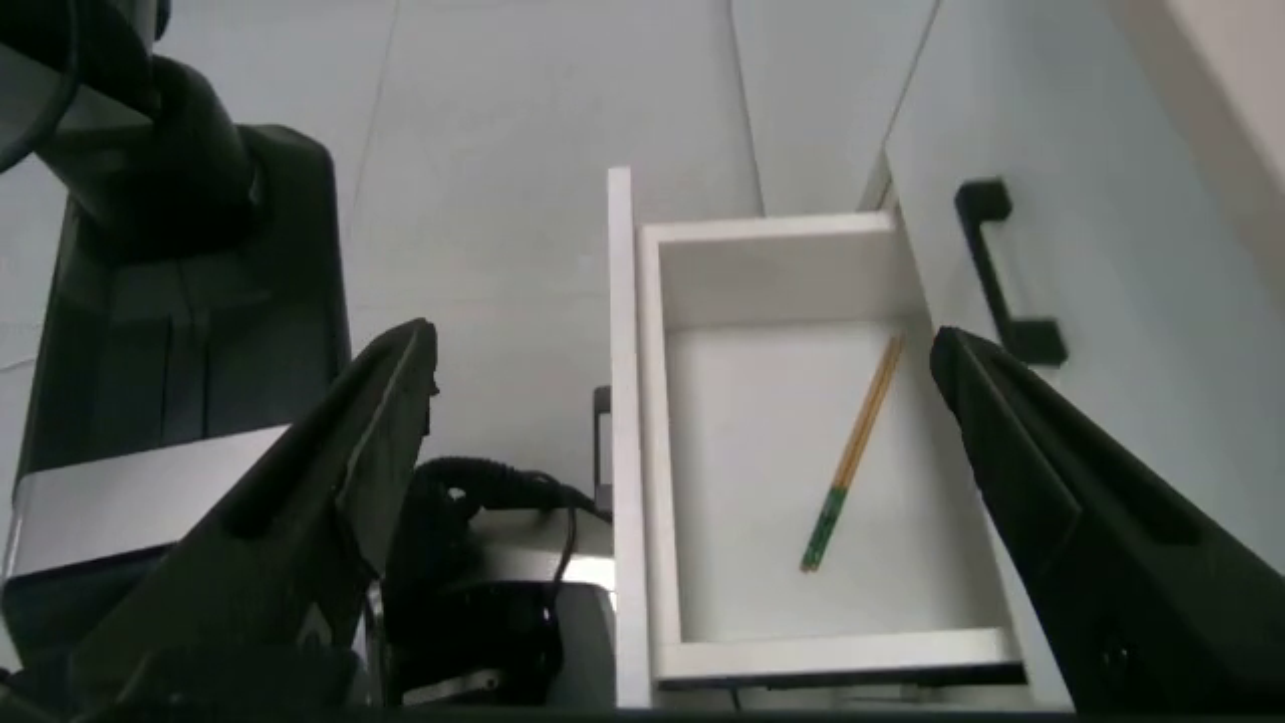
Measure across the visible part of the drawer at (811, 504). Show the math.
Physical span: about 32.7 cm
Endpoints: (799, 217), (819, 675)
Span in pixels = sqrt((819 - 799)^2 + (675 - 217)^2) = 458 px
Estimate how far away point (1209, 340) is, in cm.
21.9
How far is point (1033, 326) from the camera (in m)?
0.307
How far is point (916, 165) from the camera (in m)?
0.444
